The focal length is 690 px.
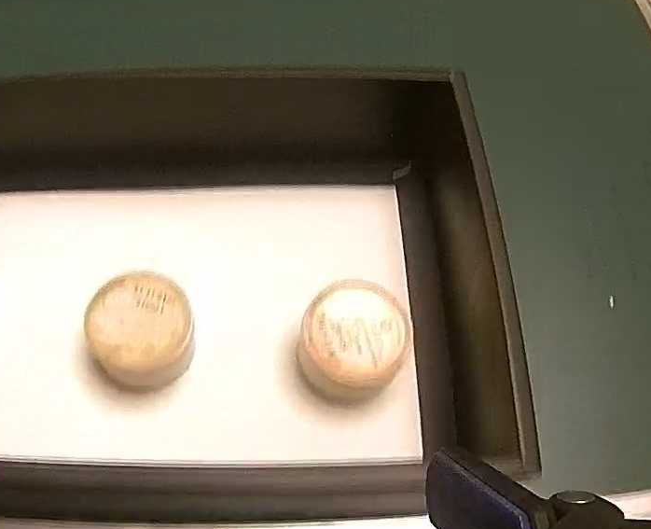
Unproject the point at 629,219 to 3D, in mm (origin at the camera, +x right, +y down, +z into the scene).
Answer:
(153, -23, 325)

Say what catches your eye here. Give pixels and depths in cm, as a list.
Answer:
- green mat [588, 113]: 35.6 cm
- open black box [494, 243]: 23.7 cm

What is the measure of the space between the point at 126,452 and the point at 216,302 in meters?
0.071

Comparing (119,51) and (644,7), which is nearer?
(119,51)

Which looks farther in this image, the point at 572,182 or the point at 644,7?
the point at 644,7

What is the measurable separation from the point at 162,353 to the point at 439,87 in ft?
0.499

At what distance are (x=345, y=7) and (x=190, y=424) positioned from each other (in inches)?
9.71

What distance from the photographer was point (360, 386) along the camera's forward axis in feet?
0.808

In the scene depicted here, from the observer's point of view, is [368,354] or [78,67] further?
[78,67]

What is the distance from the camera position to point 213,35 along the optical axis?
0.356 metres

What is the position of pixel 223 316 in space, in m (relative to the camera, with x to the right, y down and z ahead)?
(-0.041, 0.021, 0.277)

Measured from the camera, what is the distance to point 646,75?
379 millimetres

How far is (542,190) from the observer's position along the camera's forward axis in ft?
1.072

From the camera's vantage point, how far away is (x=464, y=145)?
0.858 ft

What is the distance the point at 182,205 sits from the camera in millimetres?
299

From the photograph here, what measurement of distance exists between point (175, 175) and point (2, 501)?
0.161 m

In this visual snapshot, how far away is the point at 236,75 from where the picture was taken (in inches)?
10.51

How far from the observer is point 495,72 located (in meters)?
0.363
